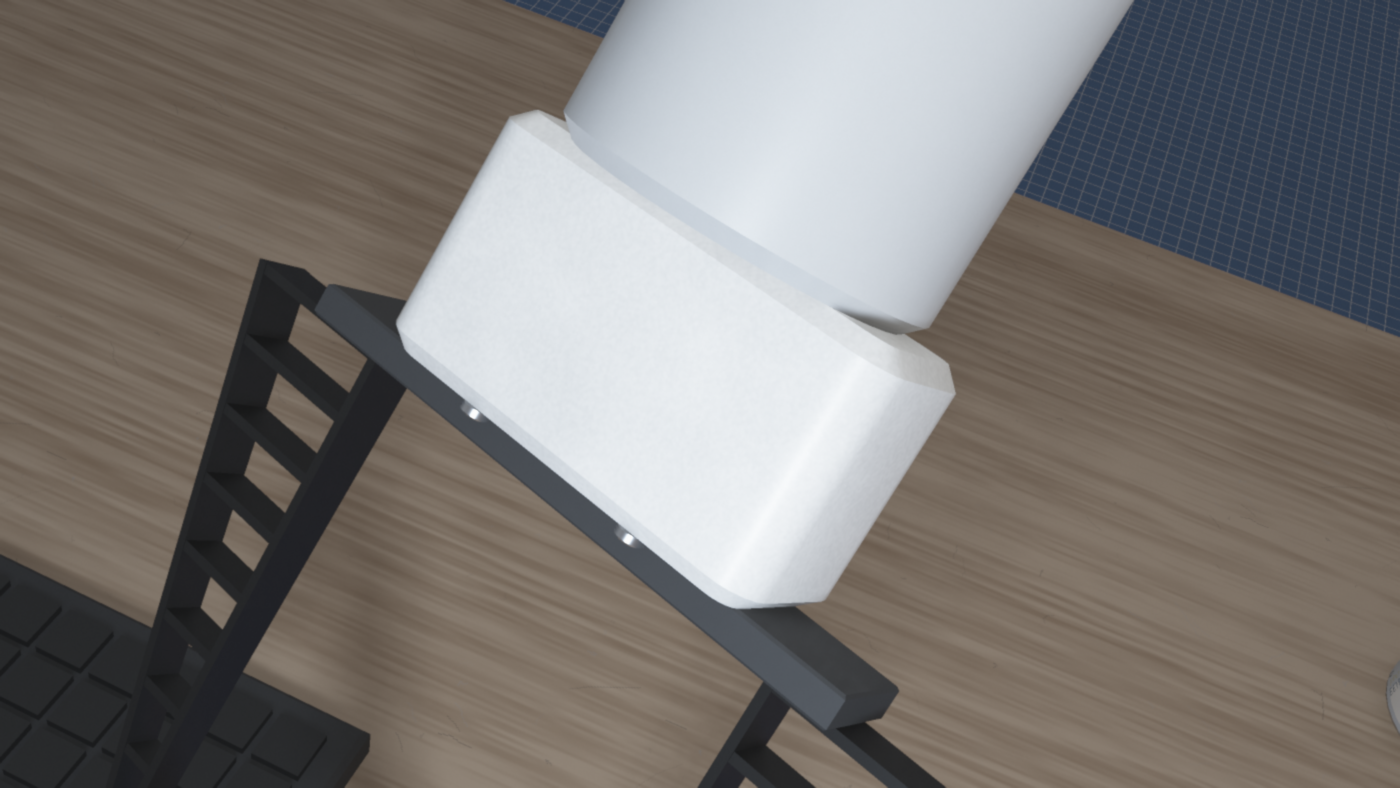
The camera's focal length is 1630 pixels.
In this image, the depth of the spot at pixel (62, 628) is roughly 502mm.
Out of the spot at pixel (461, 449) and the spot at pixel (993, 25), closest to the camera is the spot at pixel (993, 25).
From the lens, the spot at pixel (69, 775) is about 471mm away.
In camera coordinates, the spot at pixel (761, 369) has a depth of 225mm.
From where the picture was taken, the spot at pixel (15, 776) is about 466mm away.
